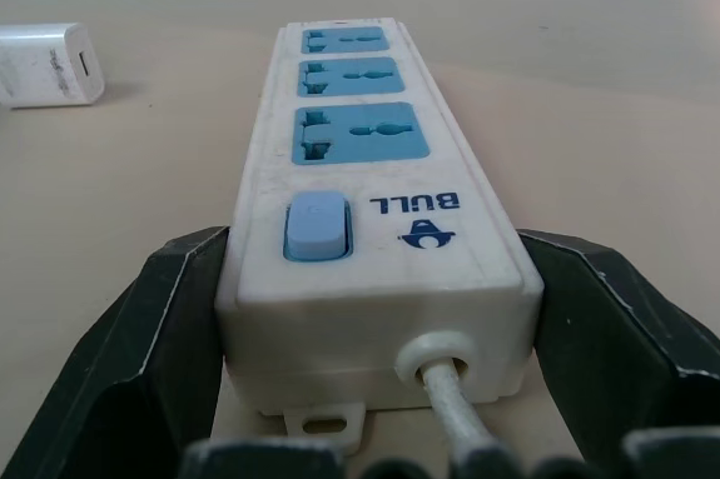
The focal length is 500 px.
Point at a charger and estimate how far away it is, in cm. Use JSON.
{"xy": [39, 64], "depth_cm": 22.5}
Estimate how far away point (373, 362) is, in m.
0.087
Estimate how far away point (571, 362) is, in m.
0.075
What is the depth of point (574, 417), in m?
0.075
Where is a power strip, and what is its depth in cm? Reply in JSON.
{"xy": [357, 136], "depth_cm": 12.4}
